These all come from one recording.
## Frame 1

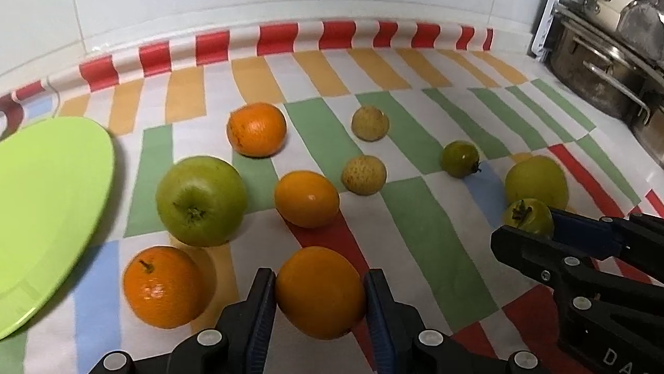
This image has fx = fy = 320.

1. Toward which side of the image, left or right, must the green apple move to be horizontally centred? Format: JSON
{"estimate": "right"}
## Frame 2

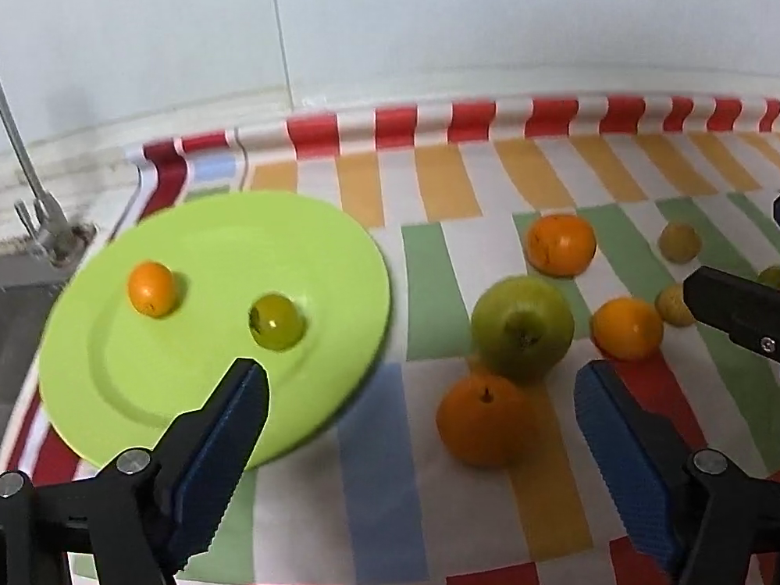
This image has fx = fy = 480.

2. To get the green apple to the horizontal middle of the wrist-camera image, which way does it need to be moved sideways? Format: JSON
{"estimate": "left"}
